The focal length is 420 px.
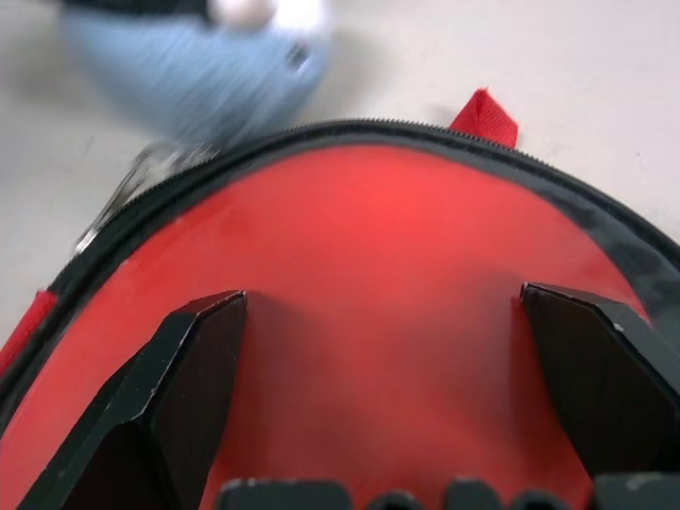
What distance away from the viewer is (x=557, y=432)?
89 mm

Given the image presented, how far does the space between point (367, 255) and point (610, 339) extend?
56mm

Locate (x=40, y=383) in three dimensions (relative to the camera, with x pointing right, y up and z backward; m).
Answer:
(-0.066, -0.029, -0.093)

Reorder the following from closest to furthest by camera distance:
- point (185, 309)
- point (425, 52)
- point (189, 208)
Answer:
point (185, 309) < point (189, 208) < point (425, 52)

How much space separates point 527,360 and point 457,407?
20 millimetres

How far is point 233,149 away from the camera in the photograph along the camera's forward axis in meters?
0.125

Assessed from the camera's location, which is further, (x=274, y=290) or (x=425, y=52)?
(x=425, y=52)

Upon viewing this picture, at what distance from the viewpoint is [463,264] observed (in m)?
0.106

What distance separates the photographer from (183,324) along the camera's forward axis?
0.238 feet

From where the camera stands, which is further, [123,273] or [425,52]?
[425,52]

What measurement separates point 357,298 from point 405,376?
21mm

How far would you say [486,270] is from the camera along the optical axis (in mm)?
106

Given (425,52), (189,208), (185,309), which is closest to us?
(185,309)

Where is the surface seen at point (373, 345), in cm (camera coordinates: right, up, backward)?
(0.9, -2.1, -9.6)

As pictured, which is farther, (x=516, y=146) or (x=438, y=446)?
(x=516, y=146)

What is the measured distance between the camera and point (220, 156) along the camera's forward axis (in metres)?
0.124

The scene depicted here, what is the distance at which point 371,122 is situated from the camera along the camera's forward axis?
0.449 feet

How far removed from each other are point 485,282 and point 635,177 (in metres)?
0.084

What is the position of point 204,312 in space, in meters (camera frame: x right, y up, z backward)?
(-0.024, -0.011, -0.077)

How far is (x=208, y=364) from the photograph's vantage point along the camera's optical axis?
76mm

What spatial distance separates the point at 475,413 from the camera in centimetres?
8.9

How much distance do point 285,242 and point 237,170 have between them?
0.094 ft

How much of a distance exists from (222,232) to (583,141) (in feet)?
0.432
